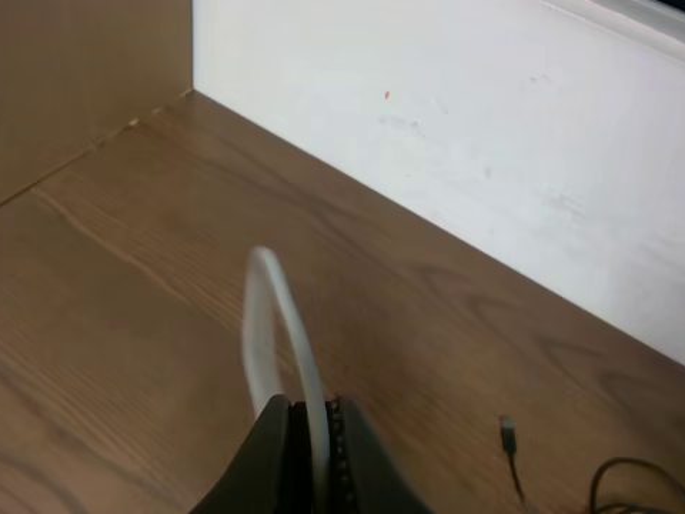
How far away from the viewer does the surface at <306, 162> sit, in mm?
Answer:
Estimated at 784 millimeters.
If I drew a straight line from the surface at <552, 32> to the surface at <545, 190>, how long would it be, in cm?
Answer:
My estimate is 20.2 centimeters.
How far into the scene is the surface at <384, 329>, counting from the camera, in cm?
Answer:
The camera is 62.4 centimeters from the surface at <384, 329>.
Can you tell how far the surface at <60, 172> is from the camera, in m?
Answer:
Maybe 0.650 meters.
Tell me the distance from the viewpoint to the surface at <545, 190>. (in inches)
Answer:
It's 25.3 inches away.
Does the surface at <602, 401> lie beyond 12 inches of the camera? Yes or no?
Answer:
yes
